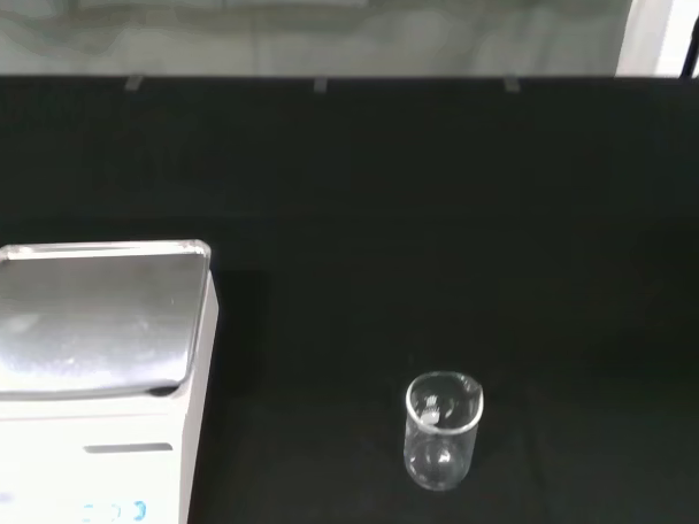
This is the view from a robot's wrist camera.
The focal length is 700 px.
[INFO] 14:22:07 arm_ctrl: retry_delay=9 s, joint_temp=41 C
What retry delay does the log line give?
The log gives a retry delay of 9 s.
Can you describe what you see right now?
A clear glass container stands on a black surface, with a white digital scale with a metal top at the left and a pale grey area beyond the far edge.
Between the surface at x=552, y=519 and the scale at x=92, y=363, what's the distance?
around 0.346 metres
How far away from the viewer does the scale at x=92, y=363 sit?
around 0.510 metres
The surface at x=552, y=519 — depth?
around 0.501 metres
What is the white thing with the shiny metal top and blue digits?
A digital scale
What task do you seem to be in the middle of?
Probably weighing a glass beaker
